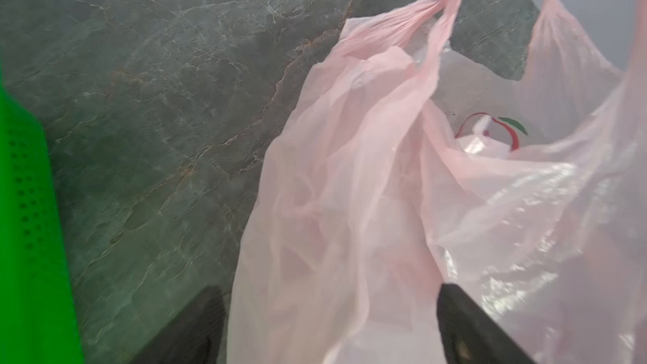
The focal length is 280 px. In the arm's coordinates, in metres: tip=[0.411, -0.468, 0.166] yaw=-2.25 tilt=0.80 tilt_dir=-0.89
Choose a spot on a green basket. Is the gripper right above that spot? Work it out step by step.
Green basket: pixel (24, 359)
Where the gripper would land: (289, 267)
Gap right in the image ≈ -0.114 m
Gap up in the image ≈ -0.023 m
Image right, in the arm's axes = (cos(yaw), sin(yaw)) = (cos(-2.25), sin(-2.25)) = (-0.628, -0.778)
Image up, in the arm's axes = (-sin(yaw), cos(yaw)) = (0.778, -0.628)
Move = gap right · image right + gap up · image up = -0.114 · (-0.628, -0.778) + (-0.023) · (0.778, -0.628) = (0.054, 0.103) m
Goal = tip + move = (0.411, -0.468) + (0.054, 0.103) = (0.465, -0.365) m
Length of the move = √(0.054² + 0.103²) = 0.116 m
Lined up (within 0.02 m)? 0.116 ≥ 0.02, so no
